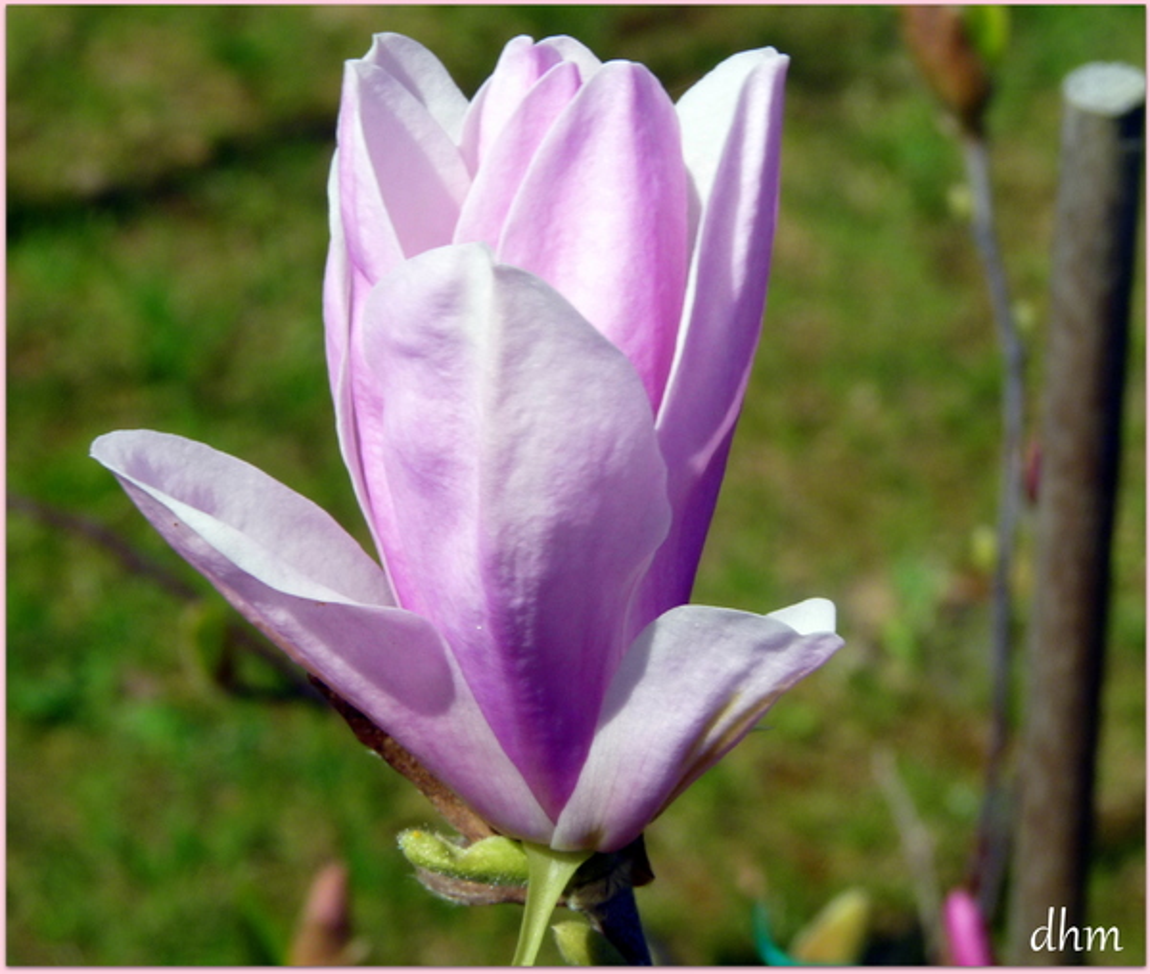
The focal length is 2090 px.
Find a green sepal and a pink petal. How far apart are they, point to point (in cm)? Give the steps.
Green sepal: at (466, 858), depth ≈ 28.1 cm
Pink petal: at (717, 296), depth ≈ 26.2 cm
Difference across the image ≈ 8.1 cm
Depth difference = 28.1 - 26.2 = 1.9 cm
Straight-line distance = √(difference across the image² + depth difference²) = √(8.1² + 1.9²) = 8.3 cm
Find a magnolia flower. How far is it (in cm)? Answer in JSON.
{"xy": [524, 432], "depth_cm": 24.6}
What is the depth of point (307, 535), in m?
0.28
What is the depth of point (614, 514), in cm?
25.4
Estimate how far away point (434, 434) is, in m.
0.26
